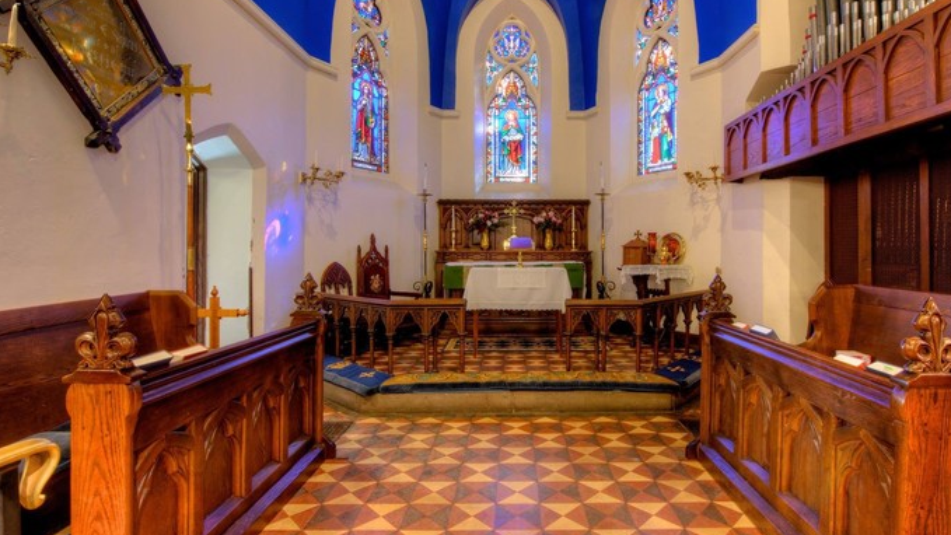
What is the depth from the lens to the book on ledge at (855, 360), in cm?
275.2
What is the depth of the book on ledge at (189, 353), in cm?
292.8
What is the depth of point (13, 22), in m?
2.904
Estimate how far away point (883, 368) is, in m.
2.392
